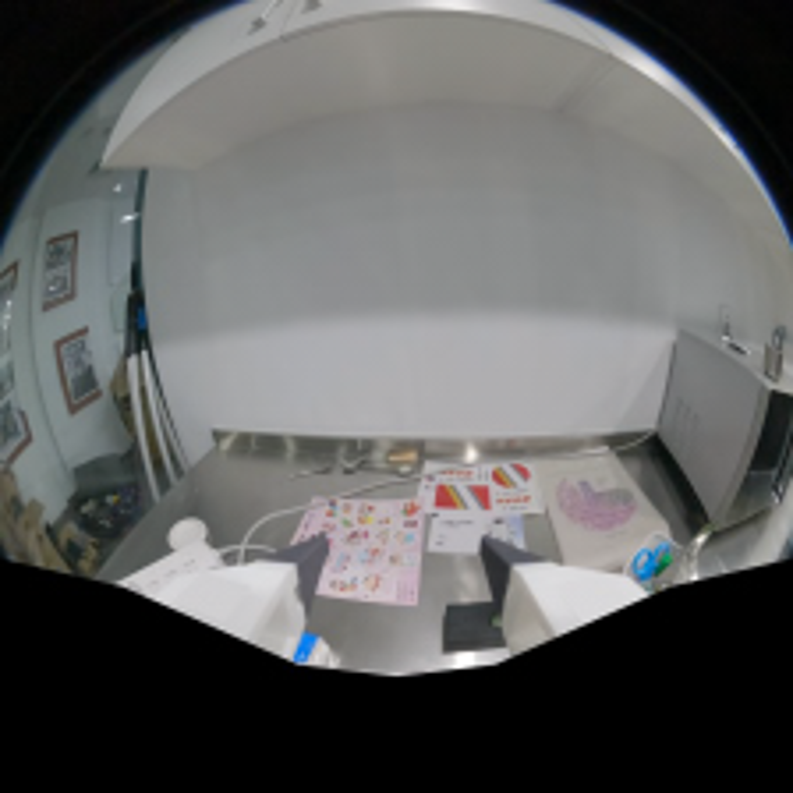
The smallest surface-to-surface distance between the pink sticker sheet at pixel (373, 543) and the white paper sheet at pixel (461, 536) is 1.1 cm.
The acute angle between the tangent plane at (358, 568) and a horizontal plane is 0 degrees.
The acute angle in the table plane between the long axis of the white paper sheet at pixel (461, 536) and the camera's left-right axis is 4 degrees.
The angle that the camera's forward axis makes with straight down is 67 degrees.
